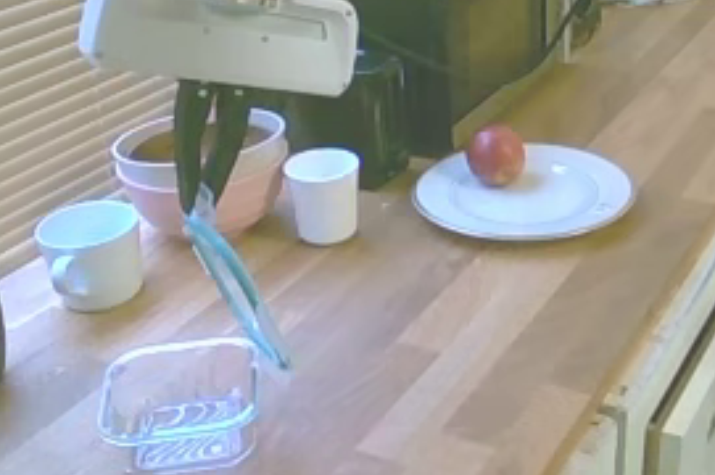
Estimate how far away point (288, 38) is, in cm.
75.3
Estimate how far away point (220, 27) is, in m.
0.725
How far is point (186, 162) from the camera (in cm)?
76.1
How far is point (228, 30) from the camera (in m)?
0.728
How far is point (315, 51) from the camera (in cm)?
76.6
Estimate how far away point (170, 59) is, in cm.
71.4
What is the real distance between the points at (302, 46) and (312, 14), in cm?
2.4
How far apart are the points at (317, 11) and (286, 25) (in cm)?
2.6
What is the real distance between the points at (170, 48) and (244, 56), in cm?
5.5
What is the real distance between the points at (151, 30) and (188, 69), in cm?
3.8
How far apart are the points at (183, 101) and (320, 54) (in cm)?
10.6
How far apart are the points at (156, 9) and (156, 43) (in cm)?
2.3
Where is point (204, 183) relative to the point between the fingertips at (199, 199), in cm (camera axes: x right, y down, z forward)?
0.4, -1.2, 0.1
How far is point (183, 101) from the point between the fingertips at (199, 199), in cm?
7.5
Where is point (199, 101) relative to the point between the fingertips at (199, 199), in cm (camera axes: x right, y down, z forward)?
0.6, -6.9, -3.5
